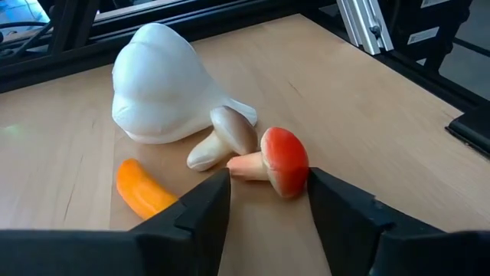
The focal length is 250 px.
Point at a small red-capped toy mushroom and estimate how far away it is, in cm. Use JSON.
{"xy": [278, 164], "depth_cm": 9.5}
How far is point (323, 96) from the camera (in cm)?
15.5
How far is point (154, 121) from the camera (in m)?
0.12
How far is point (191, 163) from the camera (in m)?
0.12
